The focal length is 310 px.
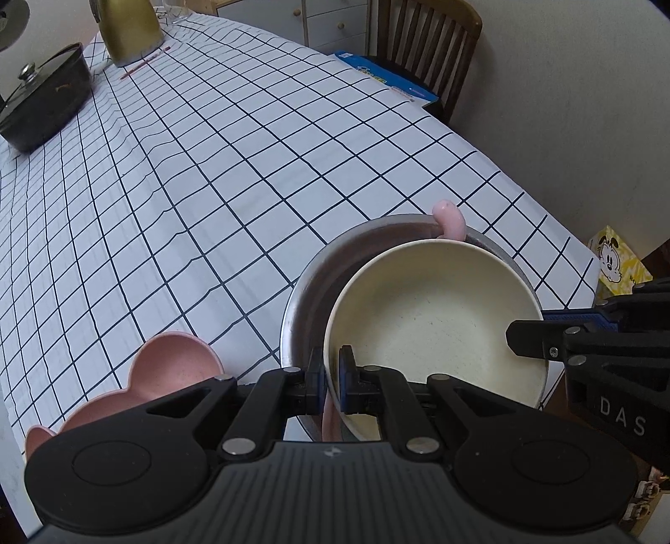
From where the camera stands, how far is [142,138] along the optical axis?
13.69 inches

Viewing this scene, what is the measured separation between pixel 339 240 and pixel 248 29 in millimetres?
587

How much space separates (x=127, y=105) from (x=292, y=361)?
0.529 meters

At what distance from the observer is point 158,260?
27.3 cm

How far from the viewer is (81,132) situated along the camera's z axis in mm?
383

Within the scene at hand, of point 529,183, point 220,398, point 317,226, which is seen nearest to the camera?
point 220,398

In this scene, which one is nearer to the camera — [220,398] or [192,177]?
[220,398]

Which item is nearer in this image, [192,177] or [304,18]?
[192,177]

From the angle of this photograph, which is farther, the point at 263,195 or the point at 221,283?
the point at 263,195

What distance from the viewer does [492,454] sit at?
5.1 cm

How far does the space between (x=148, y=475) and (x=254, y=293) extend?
8.51 inches

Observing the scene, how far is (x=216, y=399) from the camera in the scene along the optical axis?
7.9 cm

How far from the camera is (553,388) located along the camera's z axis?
21.6cm

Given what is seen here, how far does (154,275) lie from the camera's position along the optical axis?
0.267 m

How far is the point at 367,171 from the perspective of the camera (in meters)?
0.307

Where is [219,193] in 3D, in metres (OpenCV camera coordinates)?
(-0.117, -0.089, 0.303)

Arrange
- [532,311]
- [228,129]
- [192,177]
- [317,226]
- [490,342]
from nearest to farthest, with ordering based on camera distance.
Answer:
[532,311] < [490,342] < [317,226] < [192,177] < [228,129]

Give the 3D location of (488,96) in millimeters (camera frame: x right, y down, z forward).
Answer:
(500, -583, 784)

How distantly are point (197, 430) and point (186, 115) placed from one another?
0.438 meters

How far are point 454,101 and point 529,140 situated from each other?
27.1cm

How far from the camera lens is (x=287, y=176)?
308mm

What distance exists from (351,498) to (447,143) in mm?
367

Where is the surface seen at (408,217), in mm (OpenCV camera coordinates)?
(56, -45, 223)
